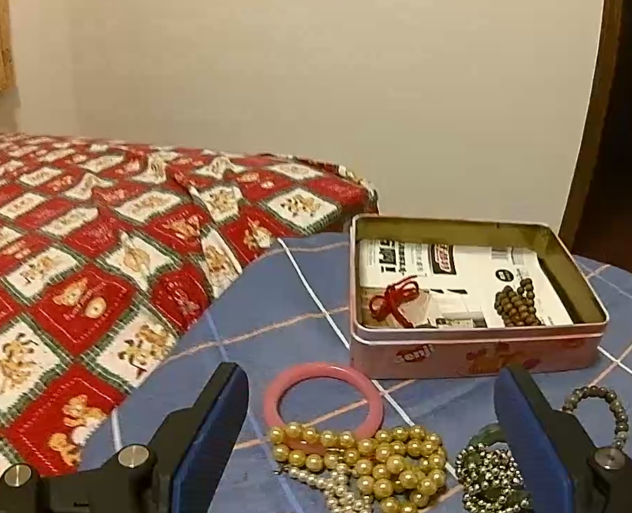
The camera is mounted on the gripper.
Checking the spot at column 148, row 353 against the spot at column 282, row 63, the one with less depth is the spot at column 148, row 353.
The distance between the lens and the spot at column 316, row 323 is 34.0cm.
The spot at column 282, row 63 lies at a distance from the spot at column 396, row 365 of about 144.2cm.
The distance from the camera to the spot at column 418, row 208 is 154.9cm.
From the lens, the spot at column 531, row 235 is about 39.4cm away.
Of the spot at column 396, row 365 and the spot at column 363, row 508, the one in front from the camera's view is the spot at column 363, row 508.
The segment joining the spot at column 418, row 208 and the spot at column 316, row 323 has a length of 128.6cm.
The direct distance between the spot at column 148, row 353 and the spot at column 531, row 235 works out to 37.0cm.
